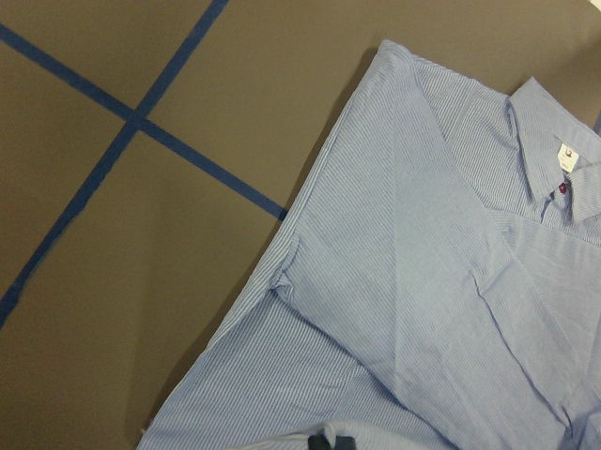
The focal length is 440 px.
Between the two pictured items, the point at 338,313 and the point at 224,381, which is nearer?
the point at 224,381

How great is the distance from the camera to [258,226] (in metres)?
0.344

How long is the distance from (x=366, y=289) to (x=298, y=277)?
2.43 inches

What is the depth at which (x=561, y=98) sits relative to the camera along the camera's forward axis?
472mm

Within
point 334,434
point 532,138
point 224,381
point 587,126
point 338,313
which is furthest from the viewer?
point 587,126

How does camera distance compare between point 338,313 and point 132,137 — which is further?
point 338,313

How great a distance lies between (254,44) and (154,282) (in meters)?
0.204

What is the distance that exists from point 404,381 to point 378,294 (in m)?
0.079

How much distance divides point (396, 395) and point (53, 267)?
28.5cm

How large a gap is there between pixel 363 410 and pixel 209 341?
0.468 ft

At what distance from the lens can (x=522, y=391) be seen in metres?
0.420

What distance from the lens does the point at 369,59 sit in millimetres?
390

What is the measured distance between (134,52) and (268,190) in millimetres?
141

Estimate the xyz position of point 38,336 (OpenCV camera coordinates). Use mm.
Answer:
(-172, 71, 285)

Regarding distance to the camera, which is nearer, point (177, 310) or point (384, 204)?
point (177, 310)

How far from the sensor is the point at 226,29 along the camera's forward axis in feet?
1.135

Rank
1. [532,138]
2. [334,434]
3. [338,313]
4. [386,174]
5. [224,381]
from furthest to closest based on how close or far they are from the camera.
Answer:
[532,138] > [386,174] > [338,313] > [224,381] > [334,434]

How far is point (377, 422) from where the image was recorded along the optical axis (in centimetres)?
36.6

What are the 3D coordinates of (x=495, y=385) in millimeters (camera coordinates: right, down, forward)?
(182, 149, 409)

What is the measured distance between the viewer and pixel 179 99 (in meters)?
0.329

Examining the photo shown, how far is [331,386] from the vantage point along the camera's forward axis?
13.89 inches

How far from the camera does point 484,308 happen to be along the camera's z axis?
16.16 inches

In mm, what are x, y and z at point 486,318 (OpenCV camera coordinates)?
(175, 86, 411)
